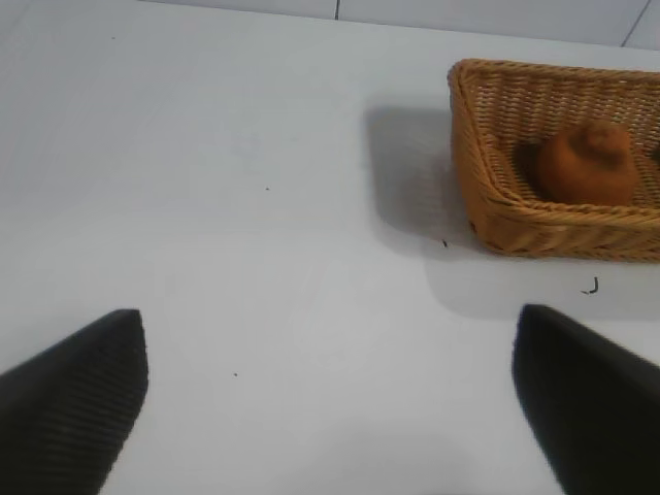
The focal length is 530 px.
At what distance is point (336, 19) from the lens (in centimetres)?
68.4

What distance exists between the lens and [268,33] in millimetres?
647

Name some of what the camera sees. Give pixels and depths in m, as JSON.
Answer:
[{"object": "orange", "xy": [587, 166], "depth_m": 0.479}]

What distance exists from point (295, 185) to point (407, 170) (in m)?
0.114

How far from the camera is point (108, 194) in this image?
0.469 m

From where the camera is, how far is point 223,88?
0.576 metres

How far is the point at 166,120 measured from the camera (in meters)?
0.536

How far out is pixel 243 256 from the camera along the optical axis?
17.49 inches

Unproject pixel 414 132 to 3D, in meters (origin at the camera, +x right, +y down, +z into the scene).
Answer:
(0.082, -0.107, 0.566)

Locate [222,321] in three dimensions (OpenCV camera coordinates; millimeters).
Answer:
(-87, 66, 405)

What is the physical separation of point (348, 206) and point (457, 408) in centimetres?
20.0

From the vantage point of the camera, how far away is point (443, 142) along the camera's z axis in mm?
560

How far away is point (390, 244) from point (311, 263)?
0.239ft

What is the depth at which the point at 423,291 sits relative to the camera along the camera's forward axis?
442 millimetres

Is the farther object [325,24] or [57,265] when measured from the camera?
[325,24]

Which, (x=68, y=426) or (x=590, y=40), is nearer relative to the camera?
(x=68, y=426)

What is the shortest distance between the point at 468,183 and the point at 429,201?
66mm

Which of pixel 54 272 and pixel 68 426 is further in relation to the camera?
pixel 54 272
